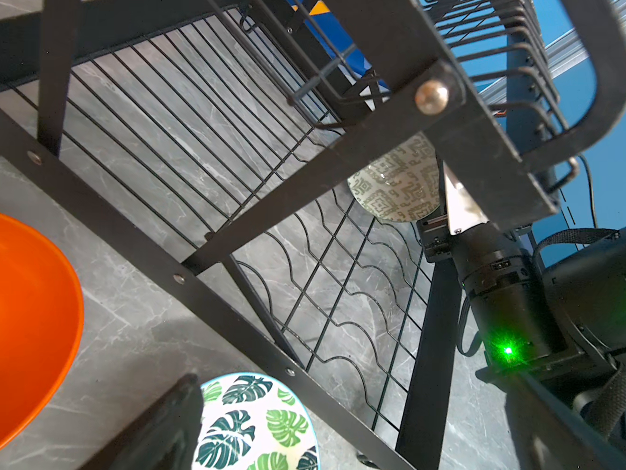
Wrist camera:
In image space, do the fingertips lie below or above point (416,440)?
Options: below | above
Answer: above
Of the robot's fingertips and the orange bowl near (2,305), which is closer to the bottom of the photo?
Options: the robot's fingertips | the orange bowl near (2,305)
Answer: the robot's fingertips
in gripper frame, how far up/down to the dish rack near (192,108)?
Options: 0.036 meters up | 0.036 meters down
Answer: 0.036 meters up
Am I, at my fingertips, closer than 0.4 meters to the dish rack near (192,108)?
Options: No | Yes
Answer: Yes
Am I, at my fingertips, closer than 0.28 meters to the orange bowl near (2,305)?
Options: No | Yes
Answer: Yes
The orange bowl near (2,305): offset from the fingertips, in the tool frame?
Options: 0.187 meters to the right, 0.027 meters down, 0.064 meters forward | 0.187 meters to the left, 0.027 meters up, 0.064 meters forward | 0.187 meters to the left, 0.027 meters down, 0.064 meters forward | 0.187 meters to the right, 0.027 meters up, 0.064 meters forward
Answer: 0.187 meters to the left, 0.027 meters down, 0.064 meters forward
